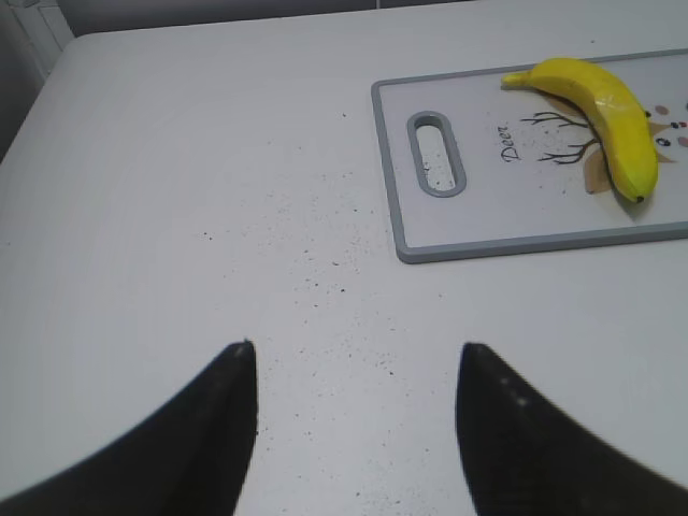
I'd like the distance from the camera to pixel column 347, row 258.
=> 41.1 cm
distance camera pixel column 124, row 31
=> 65.6 cm
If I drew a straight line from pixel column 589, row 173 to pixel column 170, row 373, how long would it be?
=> 36.2 cm
